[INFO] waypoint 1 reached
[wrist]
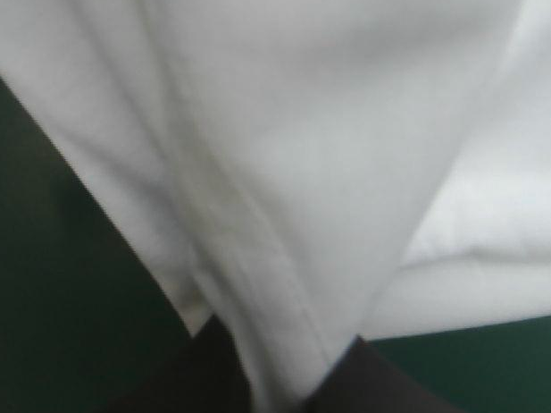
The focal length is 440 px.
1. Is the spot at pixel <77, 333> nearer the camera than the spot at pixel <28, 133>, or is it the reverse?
spot at pixel <28, 133>
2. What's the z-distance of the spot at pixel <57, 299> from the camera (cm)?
11.7
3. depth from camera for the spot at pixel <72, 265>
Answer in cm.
11.3
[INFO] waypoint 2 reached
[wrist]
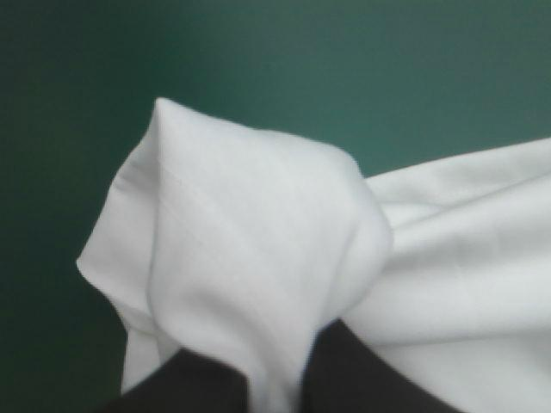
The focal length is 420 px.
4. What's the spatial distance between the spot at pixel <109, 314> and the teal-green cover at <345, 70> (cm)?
14.6
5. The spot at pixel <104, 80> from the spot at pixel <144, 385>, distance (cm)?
16.6
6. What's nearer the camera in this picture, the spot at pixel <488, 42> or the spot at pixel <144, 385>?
spot at pixel <144, 385>
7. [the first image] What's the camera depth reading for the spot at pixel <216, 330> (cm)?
8.5
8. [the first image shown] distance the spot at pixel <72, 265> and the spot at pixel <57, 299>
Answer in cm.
1.1
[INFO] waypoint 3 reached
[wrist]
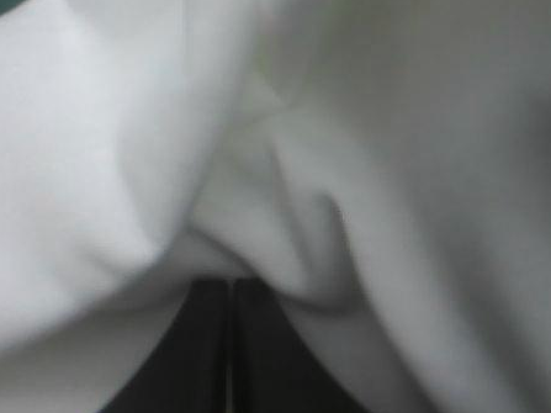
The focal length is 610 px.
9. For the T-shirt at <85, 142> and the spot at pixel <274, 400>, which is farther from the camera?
T-shirt at <85, 142>
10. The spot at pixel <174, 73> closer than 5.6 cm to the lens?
nope
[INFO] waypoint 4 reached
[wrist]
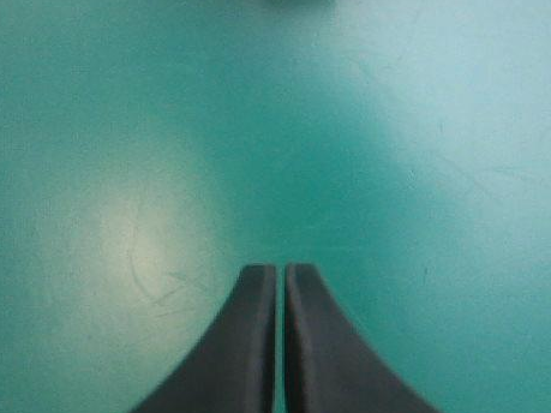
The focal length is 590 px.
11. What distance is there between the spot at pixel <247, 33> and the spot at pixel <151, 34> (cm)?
4.1
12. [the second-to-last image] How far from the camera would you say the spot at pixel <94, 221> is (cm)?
11.3
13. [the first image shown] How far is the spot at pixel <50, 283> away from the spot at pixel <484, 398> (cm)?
12.6
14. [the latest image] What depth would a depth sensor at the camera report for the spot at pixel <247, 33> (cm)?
24.0
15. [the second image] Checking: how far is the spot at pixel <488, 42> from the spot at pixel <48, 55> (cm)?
19.7
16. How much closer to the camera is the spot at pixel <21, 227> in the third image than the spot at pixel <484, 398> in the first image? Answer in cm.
2.1
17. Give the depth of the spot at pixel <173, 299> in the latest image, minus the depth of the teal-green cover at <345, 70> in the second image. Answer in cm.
7.6
